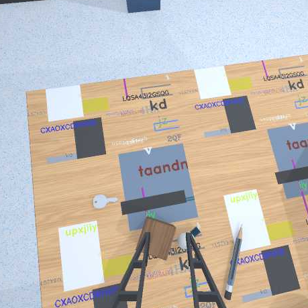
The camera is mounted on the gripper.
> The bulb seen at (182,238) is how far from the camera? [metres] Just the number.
0.349
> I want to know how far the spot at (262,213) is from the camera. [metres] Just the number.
0.379
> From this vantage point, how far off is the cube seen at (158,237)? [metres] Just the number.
0.325
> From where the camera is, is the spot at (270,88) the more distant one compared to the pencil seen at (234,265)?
Yes.
